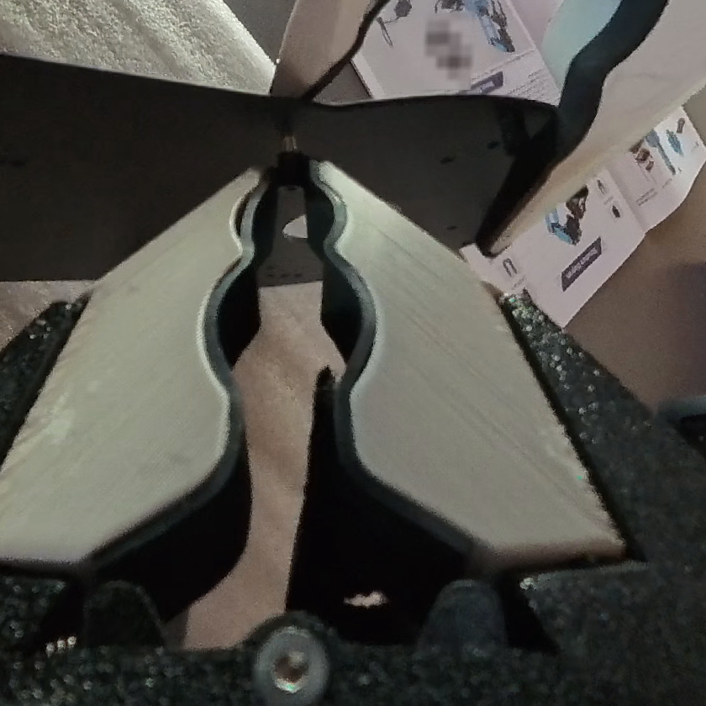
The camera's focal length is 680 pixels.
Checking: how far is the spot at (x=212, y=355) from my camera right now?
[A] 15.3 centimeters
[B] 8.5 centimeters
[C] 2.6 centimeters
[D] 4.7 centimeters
[B] 8.5 centimeters
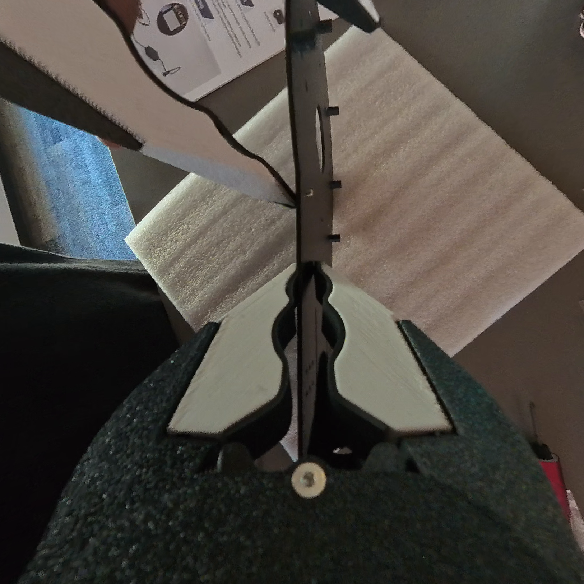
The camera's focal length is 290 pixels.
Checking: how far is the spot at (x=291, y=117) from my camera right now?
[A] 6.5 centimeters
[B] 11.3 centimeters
[B] 11.3 centimeters
